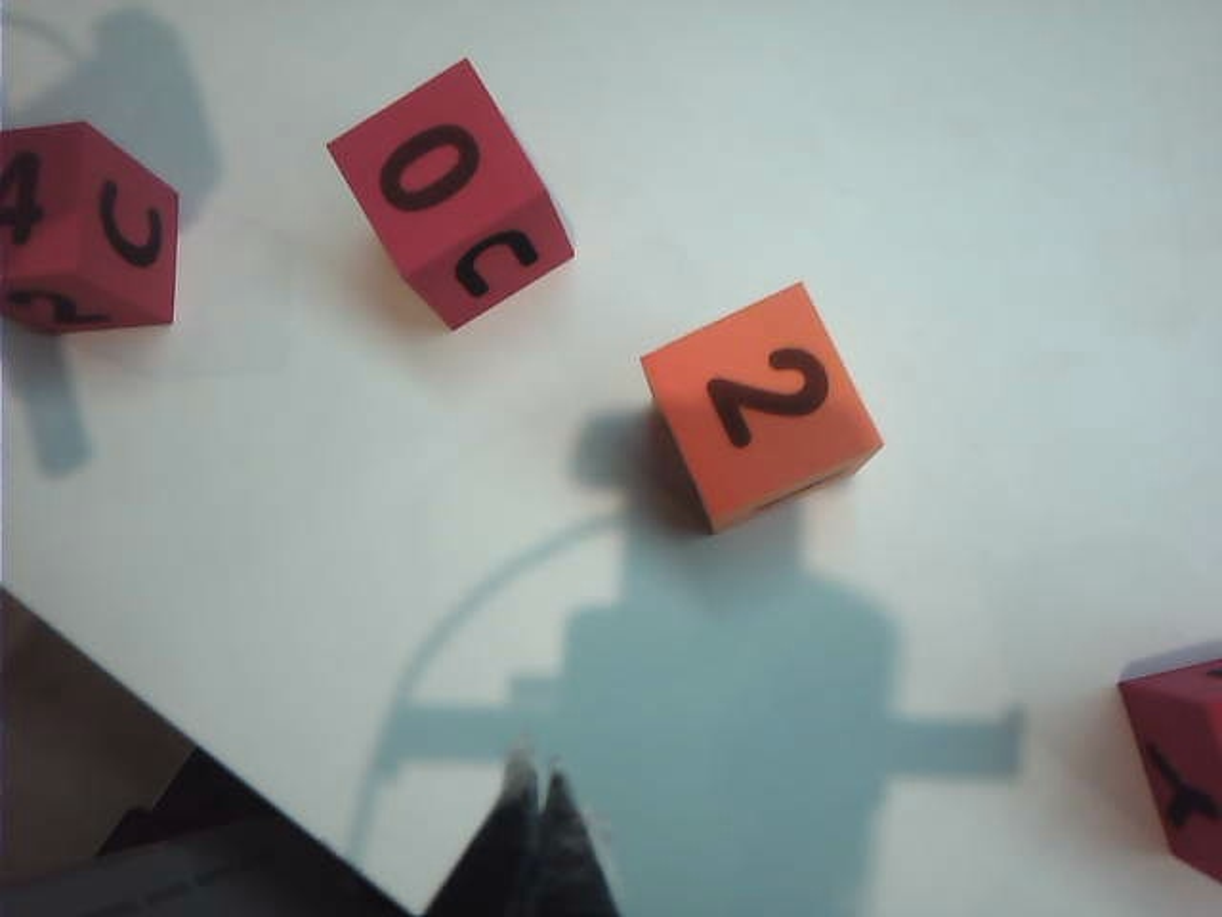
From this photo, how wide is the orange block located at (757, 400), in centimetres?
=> 5.0 cm
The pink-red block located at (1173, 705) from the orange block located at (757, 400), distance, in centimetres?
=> 13.8 cm
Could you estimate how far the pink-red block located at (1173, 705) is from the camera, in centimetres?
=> 23.3 cm
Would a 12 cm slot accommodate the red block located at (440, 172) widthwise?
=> Yes
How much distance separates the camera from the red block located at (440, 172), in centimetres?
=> 26.1 cm
